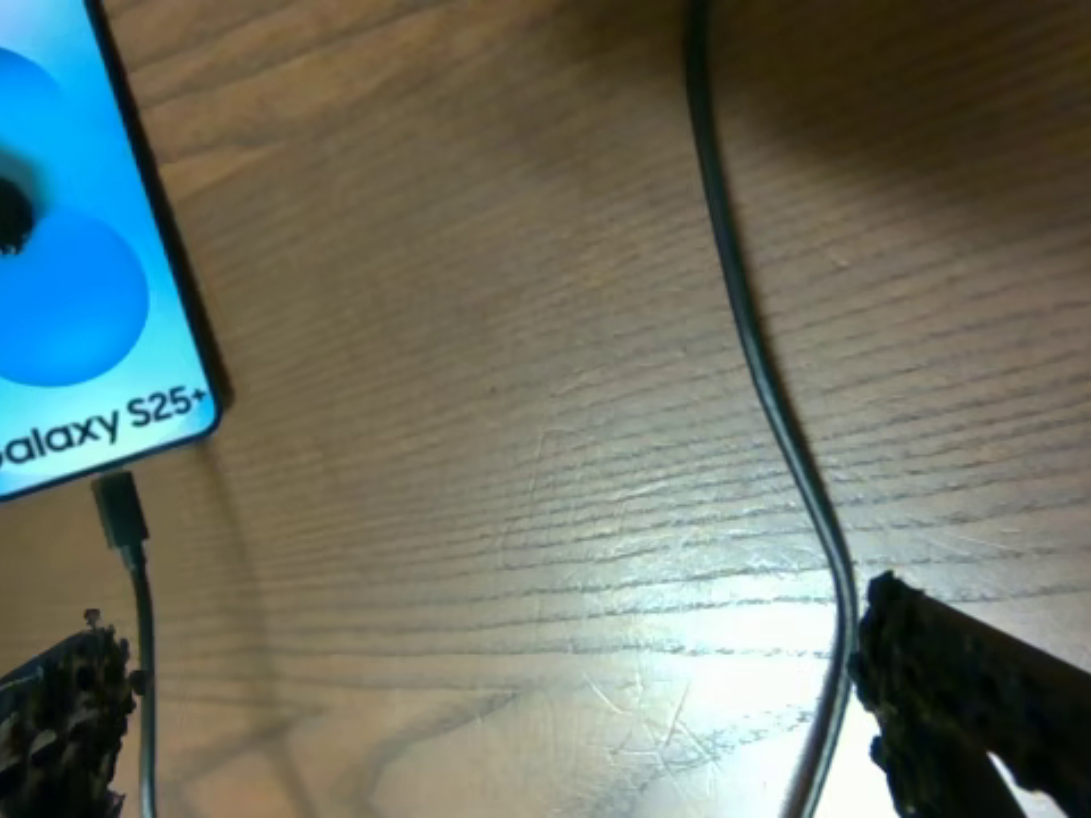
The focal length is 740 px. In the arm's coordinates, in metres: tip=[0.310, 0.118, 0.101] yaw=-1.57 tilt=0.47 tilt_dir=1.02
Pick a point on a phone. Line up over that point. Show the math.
Phone: pixel (62, 339)
Where the gripper would land: (633, 464)
Error right in the image ≈ -0.175 m
Error up in the image ≈ 0.029 m
Image right, in the arm's axes = (cos(yaw), sin(yaw)) = (cos(-1.57), sin(-1.57)) = (0.001, -1.000)
Image up, in the arm's axes = (-sin(yaw), cos(yaw)) = (1.000, 0.001)
Move = error right × image right + error up × image up = -0.175 × (0.001, -1.000) + 0.029 × (1.000, 0.001) = (0.029, 0.175) m
Goal = tip + move = (0.310, 0.118) + (0.029, 0.175) = (0.339, 0.293) m
Distance to move = √(0.029² + 0.175²) = 0.177 m
Lined up before moving (within 0.02 m)? 0.177 ≥ 0.02, so no
